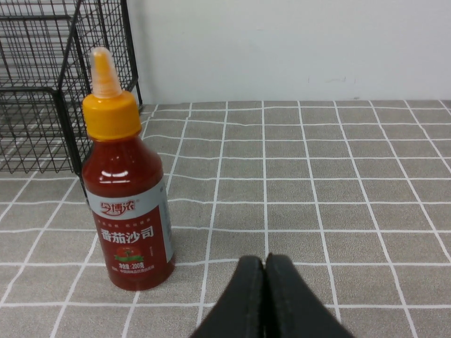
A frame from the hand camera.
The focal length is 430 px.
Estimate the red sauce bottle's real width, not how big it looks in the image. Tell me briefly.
Something like 0.051 m.
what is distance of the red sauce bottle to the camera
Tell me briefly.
Depth: 0.273 m.
